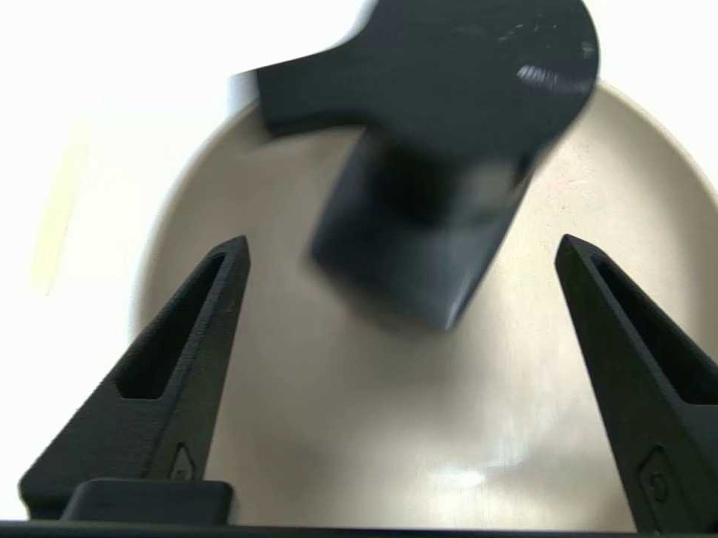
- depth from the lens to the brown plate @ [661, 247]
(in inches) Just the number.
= 8.1
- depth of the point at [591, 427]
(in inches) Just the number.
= 7.7
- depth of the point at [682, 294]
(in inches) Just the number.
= 7.8
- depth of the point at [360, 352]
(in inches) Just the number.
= 8.1
